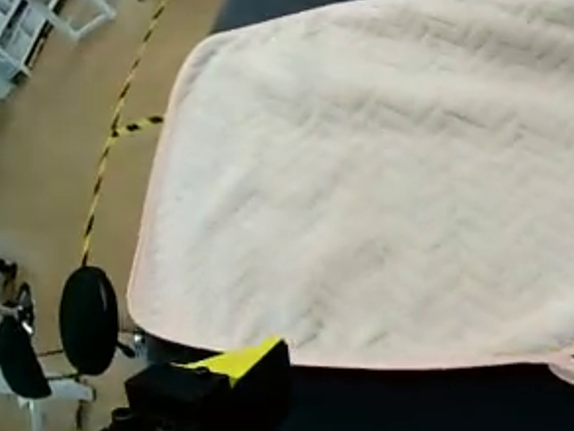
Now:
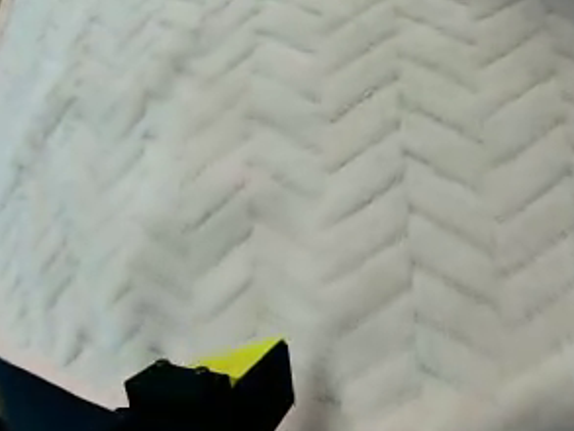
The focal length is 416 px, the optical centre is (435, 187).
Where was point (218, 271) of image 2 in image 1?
[364, 278]
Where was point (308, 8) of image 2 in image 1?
[407, 152]
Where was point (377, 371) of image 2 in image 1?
[443, 323]
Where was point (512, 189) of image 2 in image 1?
[506, 236]
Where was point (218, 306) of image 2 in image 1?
[363, 295]
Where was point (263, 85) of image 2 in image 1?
[387, 190]
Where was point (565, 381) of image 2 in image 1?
[542, 322]
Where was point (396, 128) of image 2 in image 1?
[452, 210]
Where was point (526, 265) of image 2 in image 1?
[513, 271]
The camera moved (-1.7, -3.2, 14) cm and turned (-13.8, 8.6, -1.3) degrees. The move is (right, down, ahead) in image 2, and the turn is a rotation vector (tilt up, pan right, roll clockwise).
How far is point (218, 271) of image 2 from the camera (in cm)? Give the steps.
Same point in image 1: (364, 278)
Lens distortion: too large to triangulate
Depth by eye ≈ 11.5 cm
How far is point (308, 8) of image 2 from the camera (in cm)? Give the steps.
Same point in image 1: (407, 152)
Lens distortion: too large to triangulate
Depth by eye ≈ 12.7 cm
